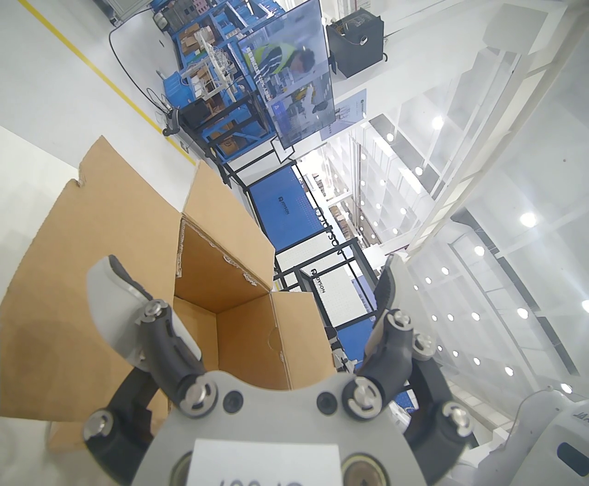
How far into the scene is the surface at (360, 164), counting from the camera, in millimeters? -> 6463 mm
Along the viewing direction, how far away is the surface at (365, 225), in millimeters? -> 6877 mm
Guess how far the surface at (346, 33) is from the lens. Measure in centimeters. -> 262.9 cm
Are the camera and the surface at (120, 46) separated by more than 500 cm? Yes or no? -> No
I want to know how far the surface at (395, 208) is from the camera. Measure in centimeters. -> 668.9 cm
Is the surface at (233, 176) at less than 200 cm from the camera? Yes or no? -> No
